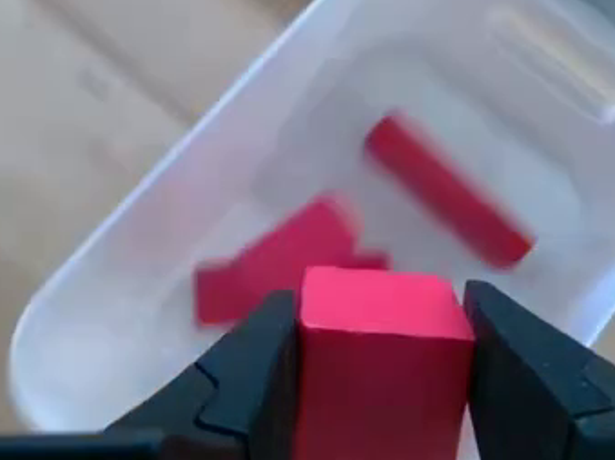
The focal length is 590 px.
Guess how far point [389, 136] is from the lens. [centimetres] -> 23.9
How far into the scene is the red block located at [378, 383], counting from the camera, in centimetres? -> 9.0
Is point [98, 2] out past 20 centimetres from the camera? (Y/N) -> Y
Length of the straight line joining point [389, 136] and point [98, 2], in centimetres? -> 14.6
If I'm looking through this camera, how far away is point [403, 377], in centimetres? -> 9.0
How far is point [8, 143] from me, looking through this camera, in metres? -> 0.254
